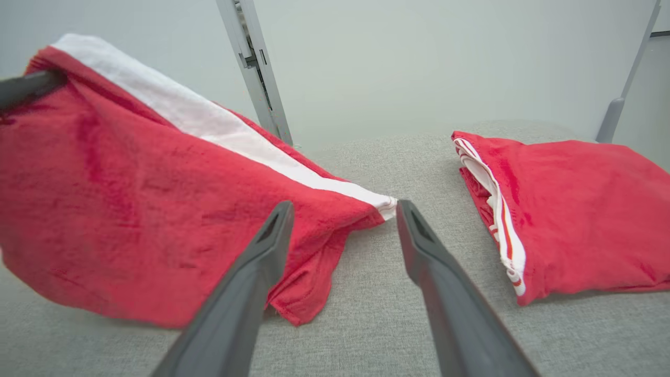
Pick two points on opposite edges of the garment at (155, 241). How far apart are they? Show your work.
Real span ≈ 18.0 cm
Opposite edges: (114, 318), (227, 109)
Span in the image = √((227 − 114)² + (318 − 109)²) = 238 px
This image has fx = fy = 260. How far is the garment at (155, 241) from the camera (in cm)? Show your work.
Depth = focal length × real span ÷ span in the image = 260 × 18.0 ÷ 238 = 19.7 cm
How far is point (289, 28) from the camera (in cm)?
60.4
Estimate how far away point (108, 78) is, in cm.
17.6
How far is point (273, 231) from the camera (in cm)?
9.1
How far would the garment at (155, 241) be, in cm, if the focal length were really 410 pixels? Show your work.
Depth = focal length × real span ÷ span in the image = 410 × 18.0 ÷ 238 = 31.0 cm
